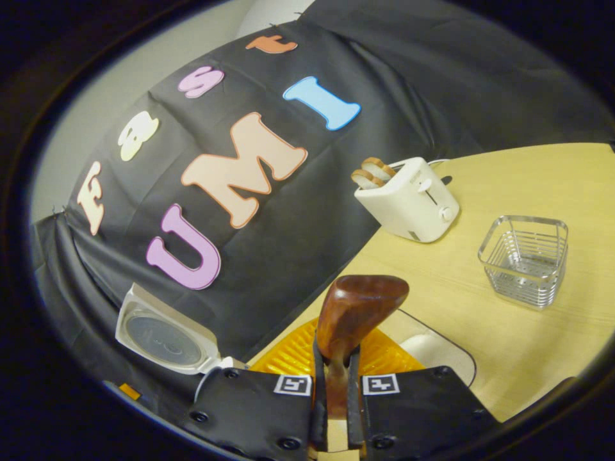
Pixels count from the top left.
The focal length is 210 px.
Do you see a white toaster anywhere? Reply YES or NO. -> YES
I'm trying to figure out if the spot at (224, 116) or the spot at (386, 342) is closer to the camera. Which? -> the spot at (386, 342)
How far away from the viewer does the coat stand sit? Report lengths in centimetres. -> coat stand not found
